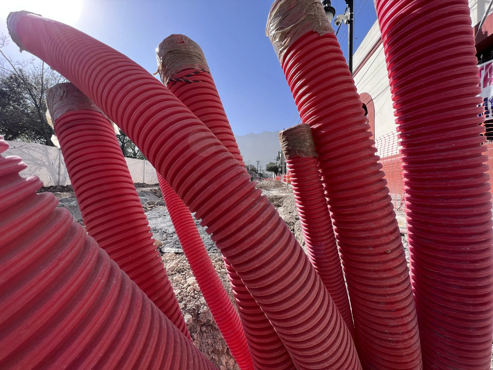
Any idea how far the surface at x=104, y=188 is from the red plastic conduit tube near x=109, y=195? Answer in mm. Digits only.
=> 23
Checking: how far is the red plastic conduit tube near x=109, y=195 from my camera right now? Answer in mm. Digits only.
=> 713
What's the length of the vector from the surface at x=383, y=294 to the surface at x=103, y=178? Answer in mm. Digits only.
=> 791
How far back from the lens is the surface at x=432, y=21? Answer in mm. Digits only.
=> 614
